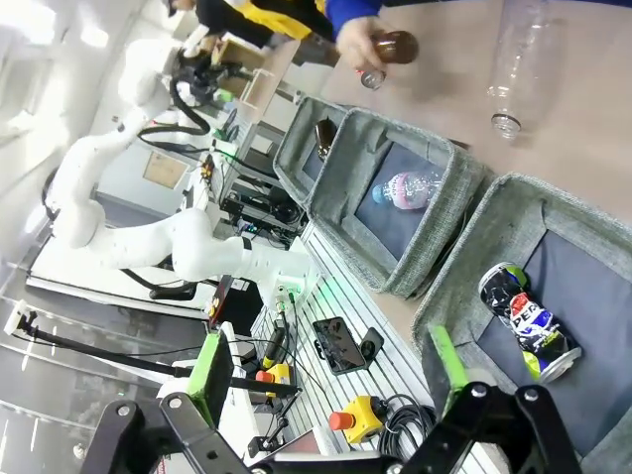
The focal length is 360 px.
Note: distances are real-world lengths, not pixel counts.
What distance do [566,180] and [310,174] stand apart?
65.7 centimetres

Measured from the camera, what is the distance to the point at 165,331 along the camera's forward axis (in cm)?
359.1

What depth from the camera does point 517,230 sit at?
37.6cm

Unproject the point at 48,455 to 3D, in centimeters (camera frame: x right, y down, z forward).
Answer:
(-217.6, 175.5, 191.8)

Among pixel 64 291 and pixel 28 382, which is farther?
pixel 64 291

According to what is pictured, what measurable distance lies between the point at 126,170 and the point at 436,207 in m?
5.79

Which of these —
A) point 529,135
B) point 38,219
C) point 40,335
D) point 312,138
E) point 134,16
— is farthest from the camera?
point 134,16

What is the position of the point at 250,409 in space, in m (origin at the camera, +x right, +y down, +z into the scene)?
(-0.187, 0.489, 0.933)

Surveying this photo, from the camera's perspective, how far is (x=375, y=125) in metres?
0.63

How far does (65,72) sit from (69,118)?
689mm

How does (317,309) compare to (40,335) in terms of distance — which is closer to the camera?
(40,335)

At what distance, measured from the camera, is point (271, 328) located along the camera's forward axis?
112.9cm

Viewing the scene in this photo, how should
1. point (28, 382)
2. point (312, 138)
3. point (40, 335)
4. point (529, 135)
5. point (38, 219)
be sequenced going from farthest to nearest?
point (38, 219), point (28, 382), point (312, 138), point (40, 335), point (529, 135)

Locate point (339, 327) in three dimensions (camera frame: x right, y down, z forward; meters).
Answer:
(0.051, 0.195, 0.754)

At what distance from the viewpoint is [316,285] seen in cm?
101.1

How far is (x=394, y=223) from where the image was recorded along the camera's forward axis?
0.59 meters

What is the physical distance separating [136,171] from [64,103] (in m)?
2.04

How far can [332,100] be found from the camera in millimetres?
965

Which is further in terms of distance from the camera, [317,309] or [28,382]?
[28,382]

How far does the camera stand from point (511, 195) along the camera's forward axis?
0.35m

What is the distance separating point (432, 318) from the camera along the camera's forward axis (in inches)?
15.53

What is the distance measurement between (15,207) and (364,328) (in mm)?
3942

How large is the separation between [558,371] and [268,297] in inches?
34.53
